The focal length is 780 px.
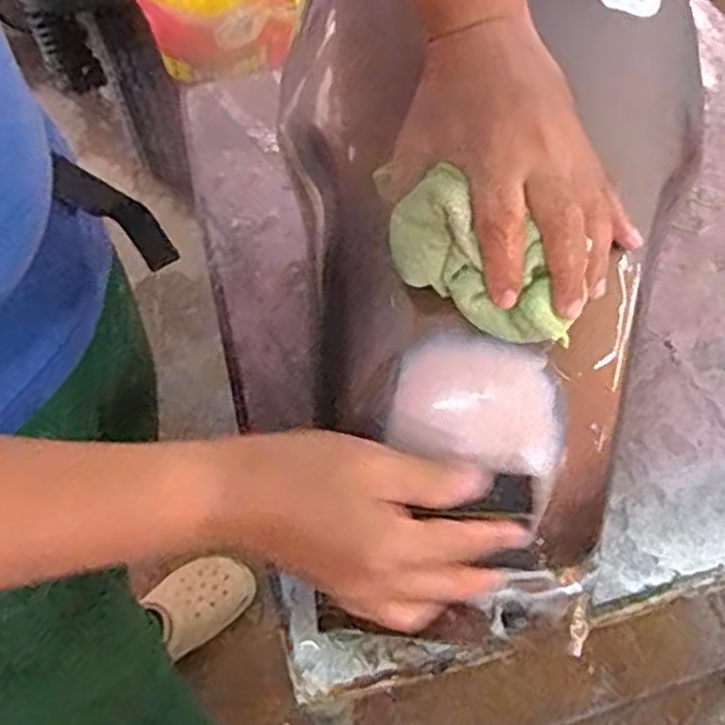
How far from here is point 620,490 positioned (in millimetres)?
524

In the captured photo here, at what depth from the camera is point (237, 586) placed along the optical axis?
117.9cm

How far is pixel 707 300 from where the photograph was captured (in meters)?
0.60

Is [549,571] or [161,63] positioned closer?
[549,571]

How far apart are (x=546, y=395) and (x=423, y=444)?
0.239 feet

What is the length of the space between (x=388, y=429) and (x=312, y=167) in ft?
0.62

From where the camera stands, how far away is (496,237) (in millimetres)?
382

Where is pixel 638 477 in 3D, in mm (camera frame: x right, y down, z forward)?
(188, 77, 529)

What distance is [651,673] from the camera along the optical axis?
1144mm

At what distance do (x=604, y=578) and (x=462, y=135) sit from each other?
28.9 centimetres

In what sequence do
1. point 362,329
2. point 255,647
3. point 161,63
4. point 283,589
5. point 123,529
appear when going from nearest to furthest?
point 123,529, point 362,329, point 283,589, point 255,647, point 161,63

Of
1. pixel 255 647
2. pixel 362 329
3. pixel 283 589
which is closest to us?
pixel 362 329

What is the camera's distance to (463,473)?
0.41 m

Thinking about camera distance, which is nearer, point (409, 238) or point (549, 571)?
point (409, 238)

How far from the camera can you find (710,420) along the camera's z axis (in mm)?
550

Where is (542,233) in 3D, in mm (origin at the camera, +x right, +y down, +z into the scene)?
(92, -66, 394)

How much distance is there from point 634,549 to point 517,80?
0.30 metres

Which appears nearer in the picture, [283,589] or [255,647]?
[283,589]

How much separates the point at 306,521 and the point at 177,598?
2.828 ft

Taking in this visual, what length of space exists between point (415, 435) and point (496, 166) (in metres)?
0.15

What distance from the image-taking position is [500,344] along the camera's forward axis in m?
0.42

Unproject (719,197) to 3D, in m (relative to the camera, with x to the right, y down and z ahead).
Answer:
(0.315, -0.145, 0.668)

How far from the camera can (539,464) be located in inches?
16.84
